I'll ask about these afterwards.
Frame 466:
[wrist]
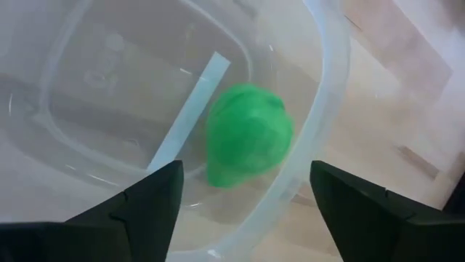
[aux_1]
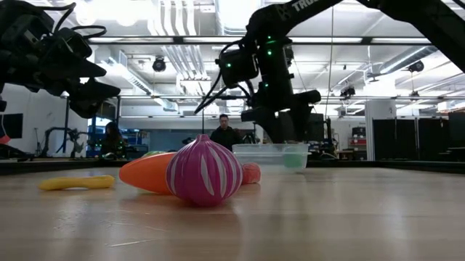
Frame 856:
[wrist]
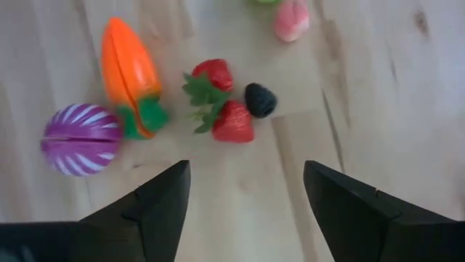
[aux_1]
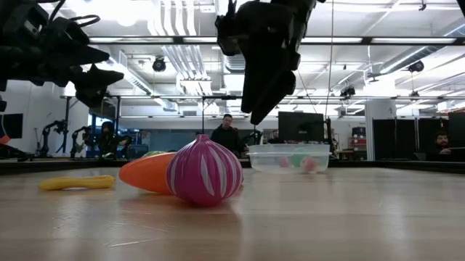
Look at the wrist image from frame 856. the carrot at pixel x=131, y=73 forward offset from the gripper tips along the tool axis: 7.7 centimetres.
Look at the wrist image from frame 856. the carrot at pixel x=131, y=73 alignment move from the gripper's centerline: Left by 8.2 centimetres, up by 3.5 centimetres.
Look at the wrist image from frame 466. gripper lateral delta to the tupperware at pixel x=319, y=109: Right by 6.4 centimetres.
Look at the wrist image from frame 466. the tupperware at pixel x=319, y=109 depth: 20.4 centimetres.
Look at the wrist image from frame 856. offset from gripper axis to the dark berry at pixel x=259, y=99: Right by 1.0 centimetres, up by 1.5 centimetres.
